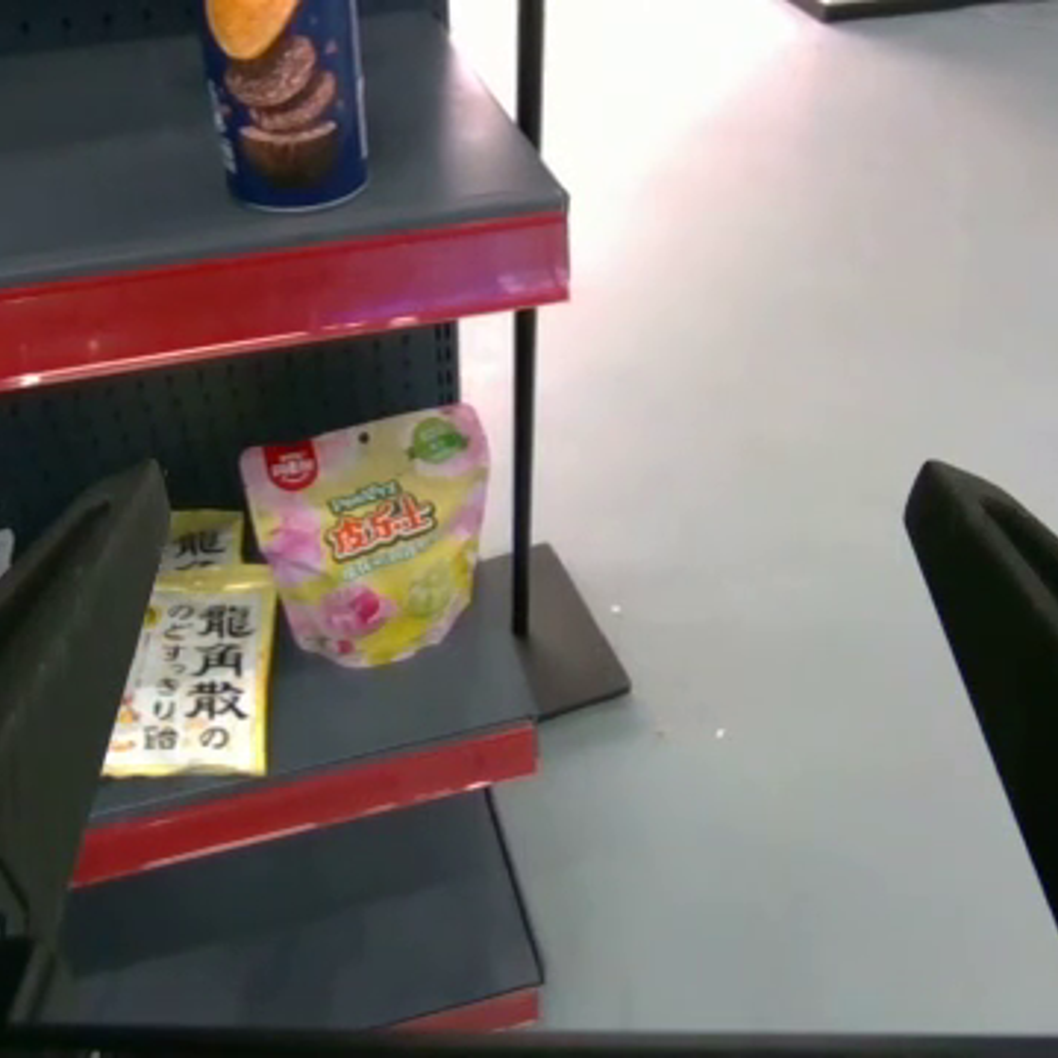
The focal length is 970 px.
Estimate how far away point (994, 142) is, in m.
2.797
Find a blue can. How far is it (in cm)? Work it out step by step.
Pixel: (280, 42)
Opposite edges: (214, 108), (363, 98)
Span in the image = sqrt((363 - 214)^2 + (108 - 98)^2) = 149 px
Real span ≈ 6.4 cm
Distance = focal length * real span / span in the image = 970 * 6.4 / 149 = 41.7 cm
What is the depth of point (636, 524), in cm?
173.4
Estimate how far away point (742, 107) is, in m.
2.924
